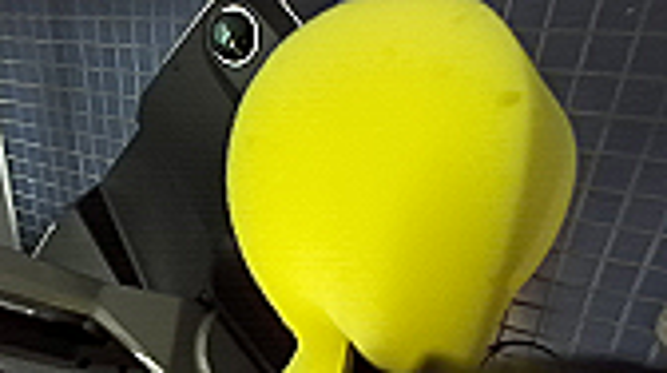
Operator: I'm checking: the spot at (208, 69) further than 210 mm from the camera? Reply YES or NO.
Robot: YES.
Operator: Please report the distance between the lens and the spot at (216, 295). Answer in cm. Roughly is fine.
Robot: About 37 cm.
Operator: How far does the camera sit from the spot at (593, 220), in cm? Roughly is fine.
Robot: About 51 cm.
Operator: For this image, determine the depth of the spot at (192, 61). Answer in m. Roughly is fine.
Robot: About 0.34 m.
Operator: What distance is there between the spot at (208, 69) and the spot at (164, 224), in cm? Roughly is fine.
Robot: About 22 cm.
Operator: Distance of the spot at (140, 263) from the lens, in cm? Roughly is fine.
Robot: About 48 cm.
